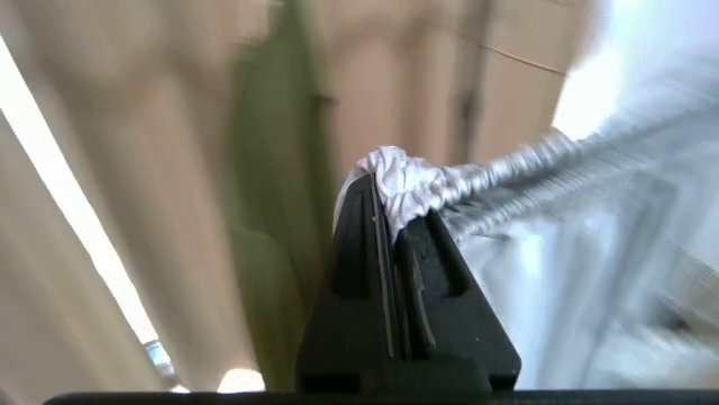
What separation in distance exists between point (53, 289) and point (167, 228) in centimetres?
18.6

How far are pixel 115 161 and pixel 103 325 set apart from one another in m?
0.309

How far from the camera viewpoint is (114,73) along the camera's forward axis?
18.36 inches

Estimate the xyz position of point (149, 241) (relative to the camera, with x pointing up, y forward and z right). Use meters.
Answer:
(-0.066, 0.603, -0.343)

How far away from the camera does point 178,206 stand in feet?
1.963

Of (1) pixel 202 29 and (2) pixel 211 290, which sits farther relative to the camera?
(2) pixel 211 290

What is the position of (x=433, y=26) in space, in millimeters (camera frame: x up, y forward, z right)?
(327, 686, 142)

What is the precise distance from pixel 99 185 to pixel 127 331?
293 mm

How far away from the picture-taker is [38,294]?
21.95 inches

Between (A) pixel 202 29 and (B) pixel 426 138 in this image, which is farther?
(B) pixel 426 138

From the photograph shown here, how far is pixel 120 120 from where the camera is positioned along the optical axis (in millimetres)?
497

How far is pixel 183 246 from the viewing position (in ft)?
2.098

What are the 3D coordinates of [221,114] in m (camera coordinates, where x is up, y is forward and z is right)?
(0.135, 0.565, -0.209)

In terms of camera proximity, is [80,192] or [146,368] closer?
[80,192]

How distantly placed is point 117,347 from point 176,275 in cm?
17.3

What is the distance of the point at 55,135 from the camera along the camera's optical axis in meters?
0.467

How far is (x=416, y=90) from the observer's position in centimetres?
73.9

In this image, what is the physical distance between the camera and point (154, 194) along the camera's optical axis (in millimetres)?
571

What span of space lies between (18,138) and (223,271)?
373 millimetres

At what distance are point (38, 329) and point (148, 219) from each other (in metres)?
0.253

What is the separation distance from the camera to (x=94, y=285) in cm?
58.6
